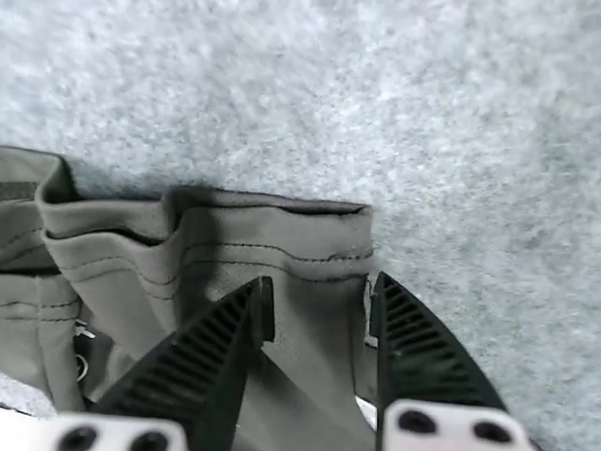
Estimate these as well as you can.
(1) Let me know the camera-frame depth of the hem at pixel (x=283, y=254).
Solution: 13.9 cm
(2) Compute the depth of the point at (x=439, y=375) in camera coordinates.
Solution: 8.9 cm
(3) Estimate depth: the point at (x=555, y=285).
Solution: 14.3 cm
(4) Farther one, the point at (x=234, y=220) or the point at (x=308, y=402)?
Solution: the point at (x=308, y=402)
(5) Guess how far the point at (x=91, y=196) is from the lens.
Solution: 14.0 cm
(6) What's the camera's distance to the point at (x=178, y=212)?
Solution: 13.1 cm
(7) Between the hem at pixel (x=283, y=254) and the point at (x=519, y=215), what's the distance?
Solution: 7.1 cm
